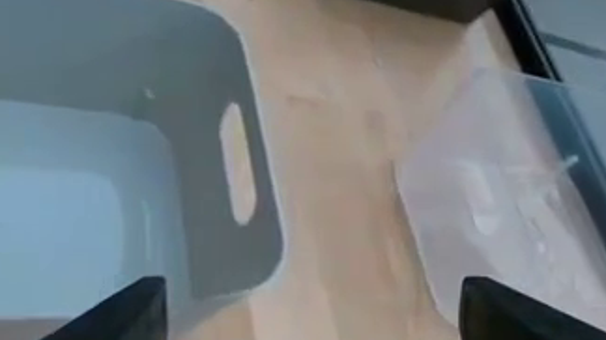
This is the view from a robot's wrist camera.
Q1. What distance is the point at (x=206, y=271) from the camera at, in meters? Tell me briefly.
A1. The z-distance from the camera to the point at (x=206, y=271) is 0.267 m.

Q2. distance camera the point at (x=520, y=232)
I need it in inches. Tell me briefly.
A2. Relative to the camera, the point at (x=520, y=232) sits at a depth of 16.7 in.

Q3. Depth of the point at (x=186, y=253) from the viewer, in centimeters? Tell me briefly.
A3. From where the picture was taken, the point at (x=186, y=253) is about 28.7 cm away.

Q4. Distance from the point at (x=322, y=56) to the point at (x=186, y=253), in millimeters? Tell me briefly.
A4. Measured in 3D, the distance from the point at (x=186, y=253) to the point at (x=322, y=56) is 195 mm.

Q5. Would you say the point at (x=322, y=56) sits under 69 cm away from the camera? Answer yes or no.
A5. yes

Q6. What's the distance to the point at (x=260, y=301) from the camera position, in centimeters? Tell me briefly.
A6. The point at (x=260, y=301) is at a depth of 29.6 cm.

